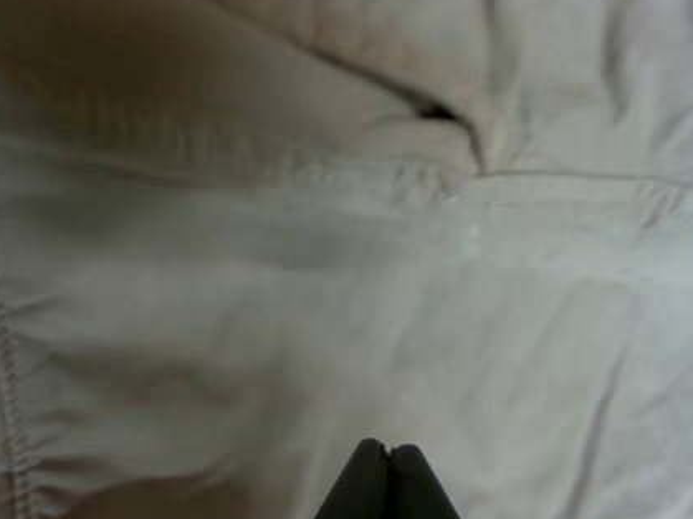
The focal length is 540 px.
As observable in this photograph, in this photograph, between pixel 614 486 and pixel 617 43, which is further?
pixel 614 486

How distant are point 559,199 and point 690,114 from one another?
0.169ft

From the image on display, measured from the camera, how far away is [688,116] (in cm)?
16.6

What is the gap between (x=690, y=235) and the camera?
18.0 centimetres

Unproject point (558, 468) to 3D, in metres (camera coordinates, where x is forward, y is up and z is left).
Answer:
(0.166, -0.068, -0.068)

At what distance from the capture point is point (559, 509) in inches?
6.60

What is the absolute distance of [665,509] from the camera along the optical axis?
18.7 centimetres

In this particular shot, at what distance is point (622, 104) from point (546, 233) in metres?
0.046

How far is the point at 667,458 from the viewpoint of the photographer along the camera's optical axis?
0.188m

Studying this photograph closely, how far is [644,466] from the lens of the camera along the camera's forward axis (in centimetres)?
18.3

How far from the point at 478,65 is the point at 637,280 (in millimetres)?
95

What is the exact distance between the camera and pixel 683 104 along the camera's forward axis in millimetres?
164

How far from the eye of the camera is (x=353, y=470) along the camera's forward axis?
0.259ft

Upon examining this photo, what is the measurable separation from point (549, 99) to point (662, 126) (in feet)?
0.138

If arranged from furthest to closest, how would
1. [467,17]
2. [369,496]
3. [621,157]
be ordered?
[621,157] > [467,17] > [369,496]

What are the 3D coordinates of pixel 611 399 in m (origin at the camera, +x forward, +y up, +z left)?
(0.175, -0.048, -0.091)
